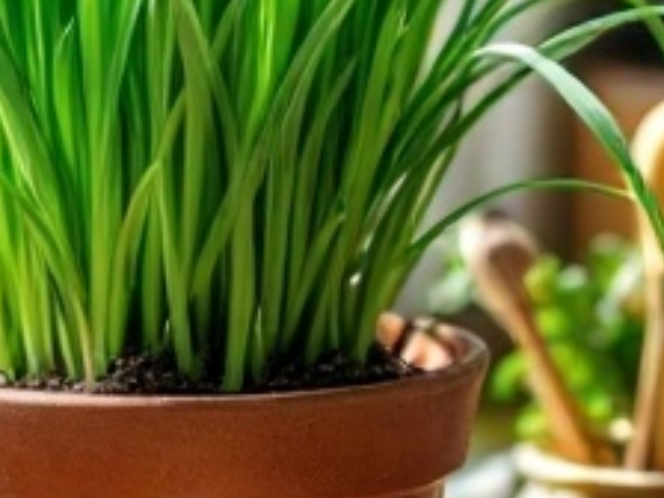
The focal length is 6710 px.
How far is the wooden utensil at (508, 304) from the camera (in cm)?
176.7
